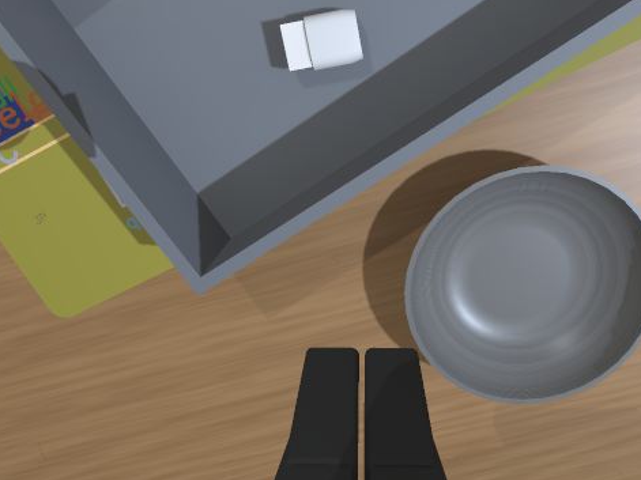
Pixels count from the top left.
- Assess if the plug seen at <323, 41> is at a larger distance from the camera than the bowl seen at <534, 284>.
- No.
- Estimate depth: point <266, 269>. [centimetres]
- 34 cm.
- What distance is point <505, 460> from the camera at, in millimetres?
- 369 mm.
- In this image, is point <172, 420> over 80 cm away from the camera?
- No.
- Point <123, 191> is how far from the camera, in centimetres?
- 26 cm.
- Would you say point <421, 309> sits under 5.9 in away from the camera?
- No.
